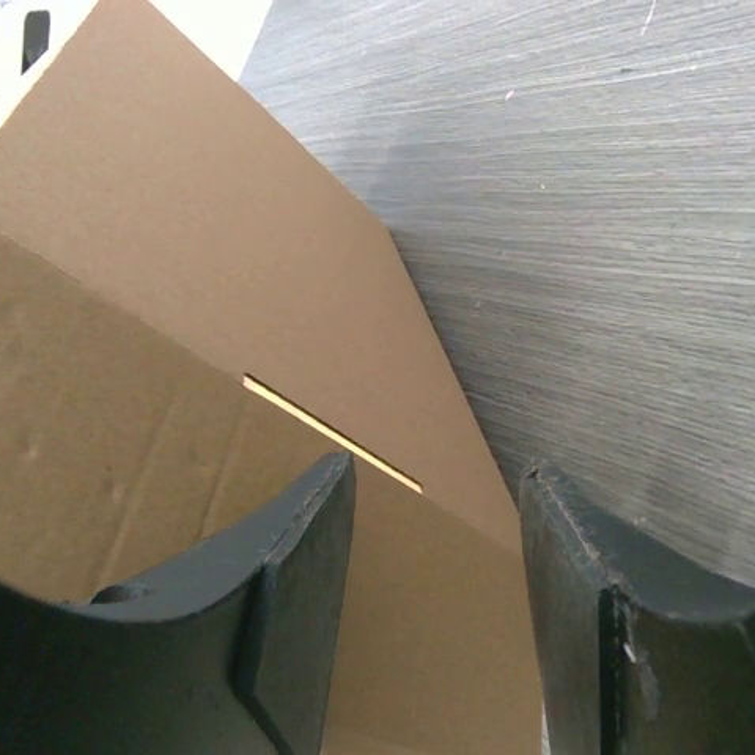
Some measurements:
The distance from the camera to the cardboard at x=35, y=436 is 11.5 centimetres.
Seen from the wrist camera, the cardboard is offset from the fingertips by 6.7 centimetres to the left.
